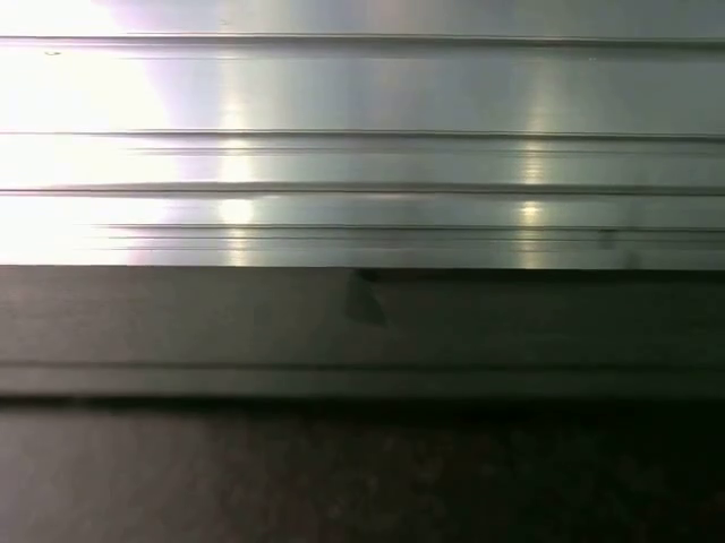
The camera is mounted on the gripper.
> From the spot at (451,78), how far is the spot at (636,153) (millimeters)?
roughly 100 millimeters
> Give me the range from the camera to the spot at (590,86). Give it in millimeters.
Around 208 millimeters.
> What distance is the spot at (636,153) from the camera at (millimeters)?
The spot at (636,153) sits about 220 millimeters away.
